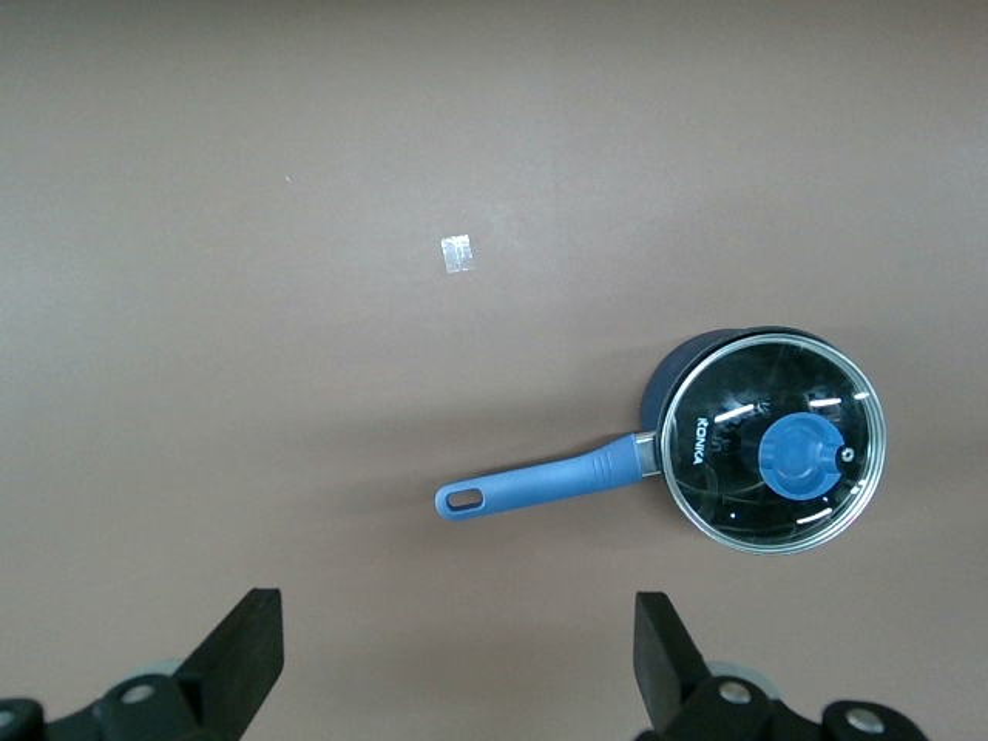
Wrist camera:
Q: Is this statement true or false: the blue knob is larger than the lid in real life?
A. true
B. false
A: B
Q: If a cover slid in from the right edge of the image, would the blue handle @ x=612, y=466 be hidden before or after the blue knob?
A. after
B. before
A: A
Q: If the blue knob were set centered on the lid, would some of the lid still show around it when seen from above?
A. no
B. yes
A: B
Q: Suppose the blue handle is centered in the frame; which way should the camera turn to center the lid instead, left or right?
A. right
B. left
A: A
